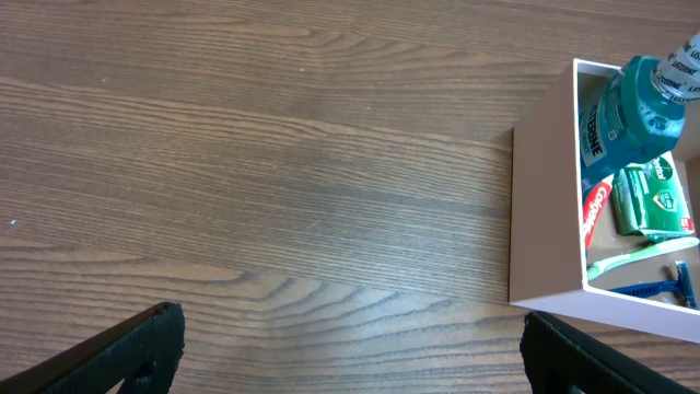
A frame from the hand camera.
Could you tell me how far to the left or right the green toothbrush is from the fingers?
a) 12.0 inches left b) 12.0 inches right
b) 12.0 inches right
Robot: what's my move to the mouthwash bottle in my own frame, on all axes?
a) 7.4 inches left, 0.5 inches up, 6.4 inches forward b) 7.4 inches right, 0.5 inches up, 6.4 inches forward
b) 7.4 inches right, 0.5 inches up, 6.4 inches forward
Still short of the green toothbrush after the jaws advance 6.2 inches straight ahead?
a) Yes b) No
a) Yes
